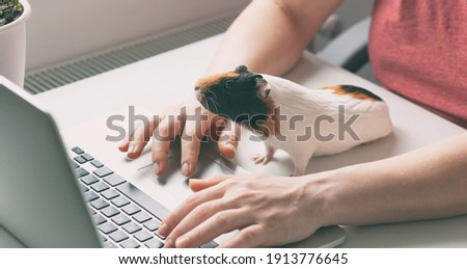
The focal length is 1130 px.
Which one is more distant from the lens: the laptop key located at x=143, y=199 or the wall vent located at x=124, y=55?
the wall vent
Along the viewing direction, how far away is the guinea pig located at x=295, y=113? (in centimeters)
approximately 117.0 cm
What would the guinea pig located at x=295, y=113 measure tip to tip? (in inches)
approximately 8.1 in
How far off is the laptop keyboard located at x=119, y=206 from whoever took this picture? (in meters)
approximately 1.149 m
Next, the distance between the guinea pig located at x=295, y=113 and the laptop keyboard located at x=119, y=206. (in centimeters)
approximately 20.4 cm
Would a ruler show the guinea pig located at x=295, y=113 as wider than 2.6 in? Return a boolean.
true
